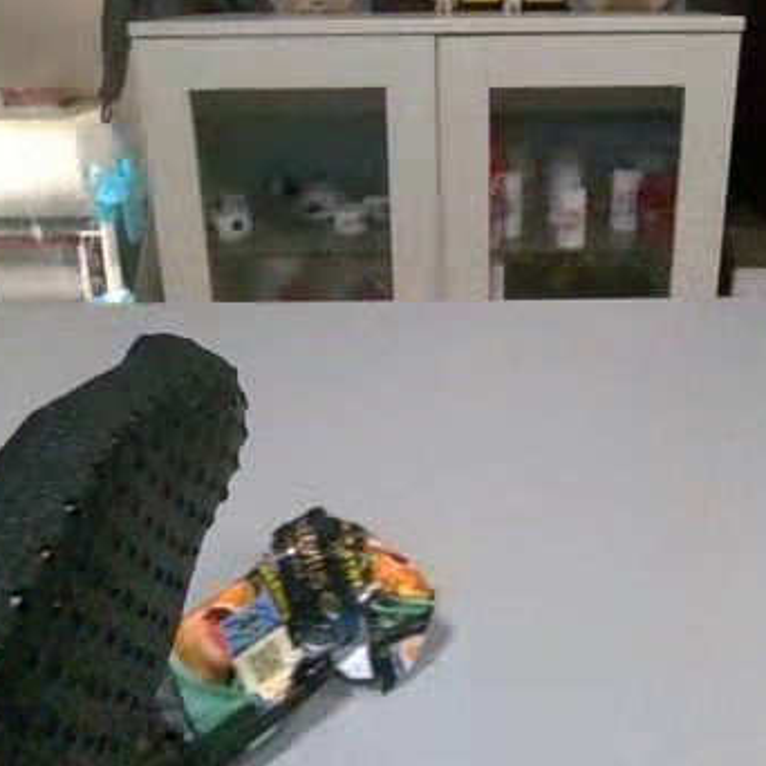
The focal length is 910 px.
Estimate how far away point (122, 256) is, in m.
1.426
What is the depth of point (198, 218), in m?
1.048
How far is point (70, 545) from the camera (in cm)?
6.6
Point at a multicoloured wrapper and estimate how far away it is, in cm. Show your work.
Position in the image: (339, 599)
Opposite edges: (204, 734), (395, 552)
Apparent size = √((395 − 204)² + (734 − 552)²) = 264 px
True size ≈ 7.7 cm
Depth = focal length × true size / apparent size = 910 × 7.7 / 264 = 26.5 cm
